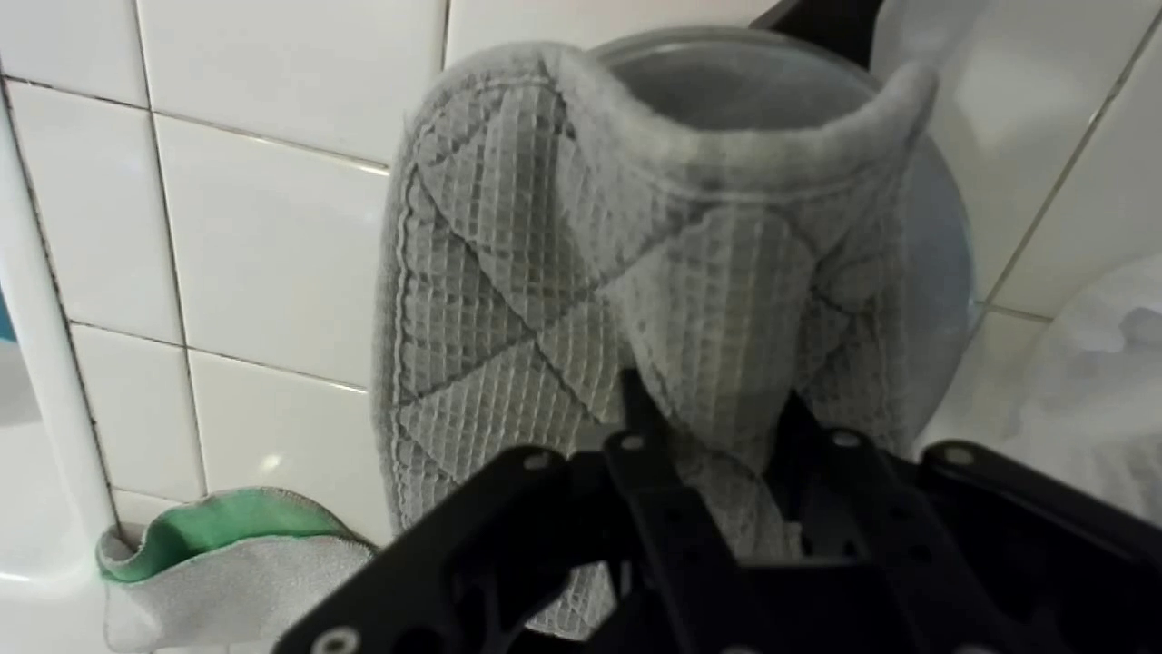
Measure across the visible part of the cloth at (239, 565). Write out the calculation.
True span ≈ 15.0 cm
Endpoints: (105, 581), (371, 551)
Span in the image = sqrt((371 - 105)^2 + (581 - 551)^2) = 268 px
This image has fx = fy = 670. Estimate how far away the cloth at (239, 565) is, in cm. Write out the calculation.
Depth = focal length * true span / span in the image = 670 * 15.0 / 268 = 37.5 cm
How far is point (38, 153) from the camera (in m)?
0.270
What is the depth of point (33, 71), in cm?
25.1
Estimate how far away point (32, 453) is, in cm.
38.0
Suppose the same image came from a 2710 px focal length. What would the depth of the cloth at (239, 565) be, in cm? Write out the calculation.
Depth = focal length * true span / span in the image = 2710 * 15.0 / 268 = 151.7 cm
